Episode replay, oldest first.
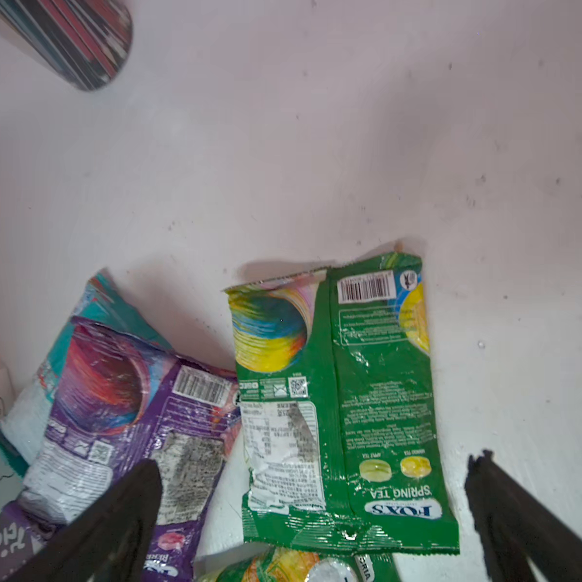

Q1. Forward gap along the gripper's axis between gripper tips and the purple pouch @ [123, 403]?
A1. 9.7cm

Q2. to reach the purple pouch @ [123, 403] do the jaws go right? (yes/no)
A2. no

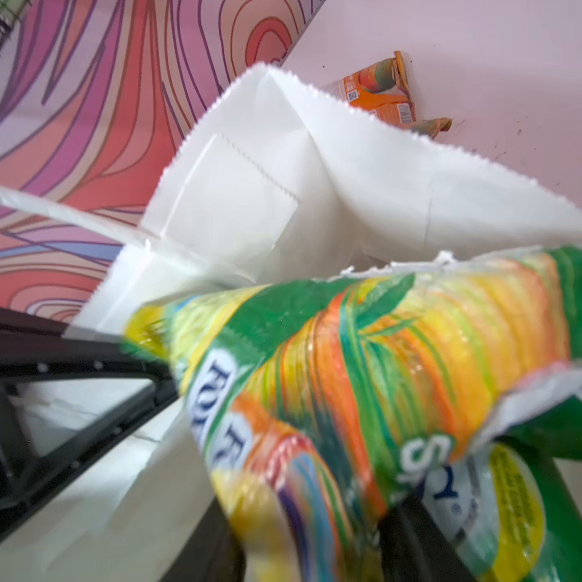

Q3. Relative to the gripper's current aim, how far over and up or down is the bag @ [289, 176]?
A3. left 0.5cm; up 6.7cm

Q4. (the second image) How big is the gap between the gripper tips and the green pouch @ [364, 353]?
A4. 4.6cm

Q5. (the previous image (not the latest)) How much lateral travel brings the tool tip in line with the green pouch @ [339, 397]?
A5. right 2.2cm

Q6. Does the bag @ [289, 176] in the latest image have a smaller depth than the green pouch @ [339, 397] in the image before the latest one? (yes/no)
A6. yes

